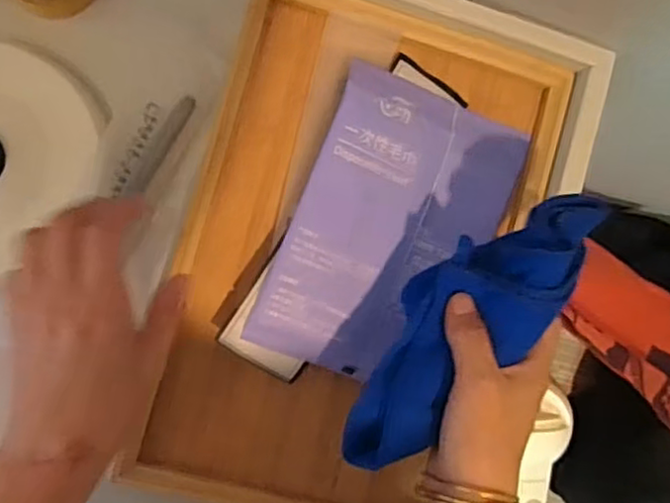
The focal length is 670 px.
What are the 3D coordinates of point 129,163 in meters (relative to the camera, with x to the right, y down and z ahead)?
(-0.126, -0.054, 0.412)

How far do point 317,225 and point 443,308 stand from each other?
97 mm

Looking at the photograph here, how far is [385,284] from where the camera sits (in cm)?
43.1

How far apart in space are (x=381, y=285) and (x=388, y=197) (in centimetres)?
5.6

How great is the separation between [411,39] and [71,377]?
29.5cm

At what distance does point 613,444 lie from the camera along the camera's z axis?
30.83 inches

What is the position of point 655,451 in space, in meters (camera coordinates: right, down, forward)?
(0.328, 0.204, 0.694)

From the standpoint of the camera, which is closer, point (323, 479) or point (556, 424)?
point (323, 479)

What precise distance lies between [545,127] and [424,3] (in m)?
0.115

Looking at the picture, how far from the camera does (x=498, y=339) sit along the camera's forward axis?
34.2cm

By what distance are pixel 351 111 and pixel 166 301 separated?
0.165m

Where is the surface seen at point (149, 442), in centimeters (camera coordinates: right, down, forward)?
(-11.4, 11.8, 41.5)

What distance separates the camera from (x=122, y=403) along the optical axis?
30.9 cm

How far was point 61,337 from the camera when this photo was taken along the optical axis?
0.302 metres

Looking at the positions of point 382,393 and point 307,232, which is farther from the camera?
point 307,232

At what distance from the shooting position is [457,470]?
32.4 centimetres

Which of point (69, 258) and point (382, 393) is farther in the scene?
point (382, 393)

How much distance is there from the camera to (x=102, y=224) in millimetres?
317

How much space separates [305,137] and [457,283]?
15.0 centimetres

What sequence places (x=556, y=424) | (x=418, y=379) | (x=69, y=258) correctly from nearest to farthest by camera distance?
(x=69, y=258) < (x=418, y=379) < (x=556, y=424)

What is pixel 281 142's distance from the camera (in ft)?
1.450

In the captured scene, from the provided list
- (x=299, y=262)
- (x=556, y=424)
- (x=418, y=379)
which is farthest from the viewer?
(x=556, y=424)

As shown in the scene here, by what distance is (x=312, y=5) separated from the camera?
430 mm
